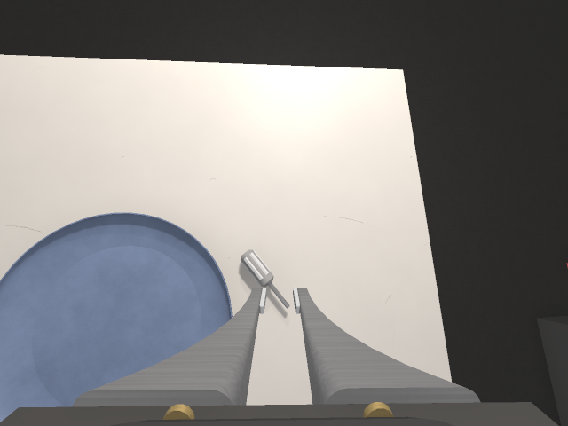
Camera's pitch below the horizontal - 78 deg
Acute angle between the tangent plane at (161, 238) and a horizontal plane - 14 deg
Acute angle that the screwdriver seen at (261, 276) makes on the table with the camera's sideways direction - 50 deg
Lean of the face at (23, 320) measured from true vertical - 78 deg
